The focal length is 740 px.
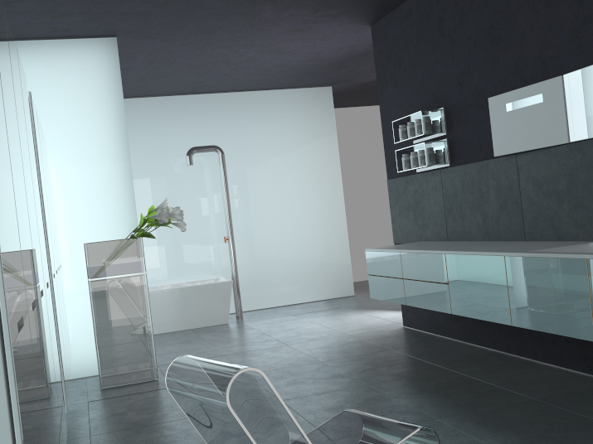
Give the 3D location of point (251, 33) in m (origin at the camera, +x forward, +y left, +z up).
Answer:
(8.91, 0.54, 2.28)

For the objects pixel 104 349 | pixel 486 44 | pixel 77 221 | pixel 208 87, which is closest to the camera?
pixel 486 44

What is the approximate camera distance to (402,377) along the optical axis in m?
6.52

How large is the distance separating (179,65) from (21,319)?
27.2 feet

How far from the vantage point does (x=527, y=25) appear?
6190 mm

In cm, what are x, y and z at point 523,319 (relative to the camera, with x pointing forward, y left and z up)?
(538, -166, -71)

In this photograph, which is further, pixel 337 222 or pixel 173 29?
pixel 337 222

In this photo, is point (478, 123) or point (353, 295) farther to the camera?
point (353, 295)

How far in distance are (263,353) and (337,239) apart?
4.91 metres

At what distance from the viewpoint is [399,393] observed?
5989 mm

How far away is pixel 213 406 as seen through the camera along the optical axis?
11.0 feet

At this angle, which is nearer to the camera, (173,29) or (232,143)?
(173,29)

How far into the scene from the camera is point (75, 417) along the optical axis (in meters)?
6.35

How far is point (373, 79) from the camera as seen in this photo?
42.8ft

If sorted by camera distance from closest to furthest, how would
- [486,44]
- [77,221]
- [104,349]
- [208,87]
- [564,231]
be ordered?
[564,231] → [486,44] → [104,349] → [77,221] → [208,87]

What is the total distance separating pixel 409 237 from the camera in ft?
28.8

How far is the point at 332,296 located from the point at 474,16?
700 cm

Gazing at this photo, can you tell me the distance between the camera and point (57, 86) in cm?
814

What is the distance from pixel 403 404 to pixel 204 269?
7211 mm

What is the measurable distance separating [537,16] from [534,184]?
54.4 inches

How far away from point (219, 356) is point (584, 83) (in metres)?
5.03

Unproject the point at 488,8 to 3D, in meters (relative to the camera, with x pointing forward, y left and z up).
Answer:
(6.71, -1.74, 1.94)

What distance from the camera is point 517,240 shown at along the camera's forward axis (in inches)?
260
